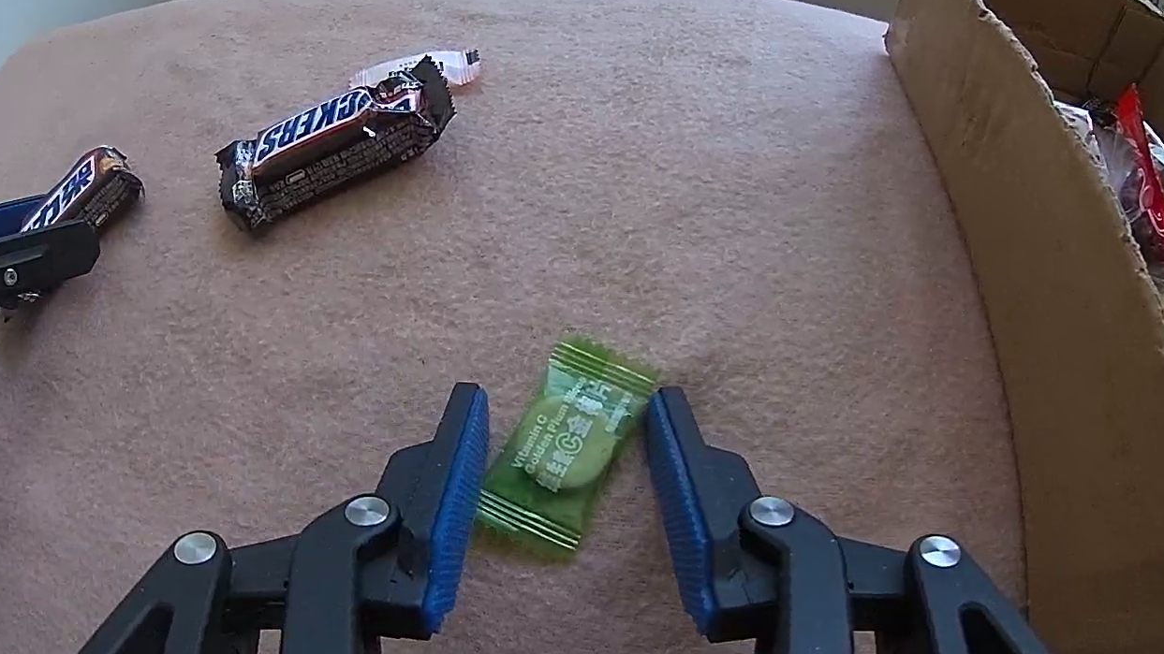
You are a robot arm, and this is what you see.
[request] If this photo were mirrored left to right, would the part of the cardboard box at (x=996, y=22) end up on the left half?
[reply] yes
[request] Suppose the cardboard box at (x=996, y=22) gets flicked horizontally so it leaves the picture as soon as possible. Does it go right or left?
[reply] right
